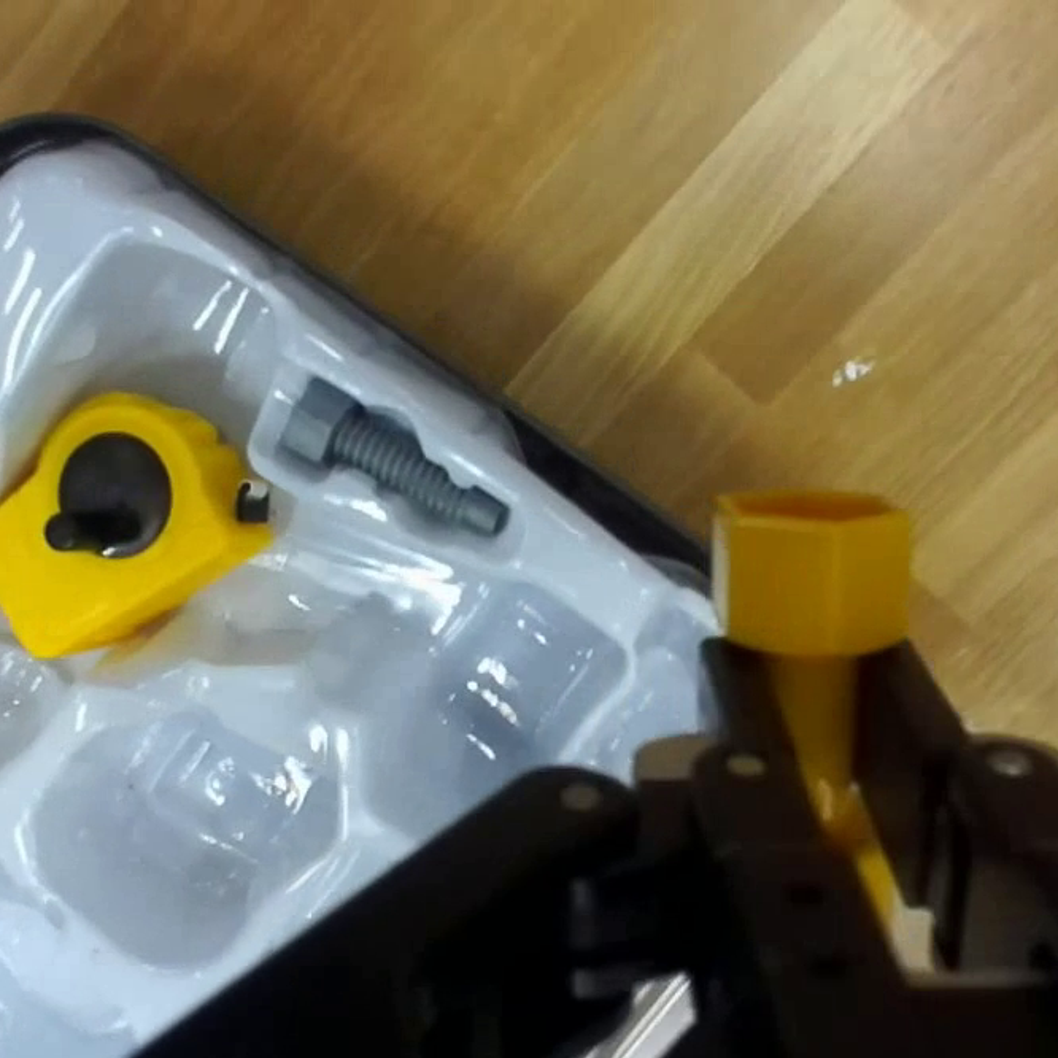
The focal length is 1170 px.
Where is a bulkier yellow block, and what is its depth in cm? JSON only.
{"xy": [77, 598], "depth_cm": 27.5}
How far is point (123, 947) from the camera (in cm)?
29.1
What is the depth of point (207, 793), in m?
0.292
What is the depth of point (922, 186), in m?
0.284
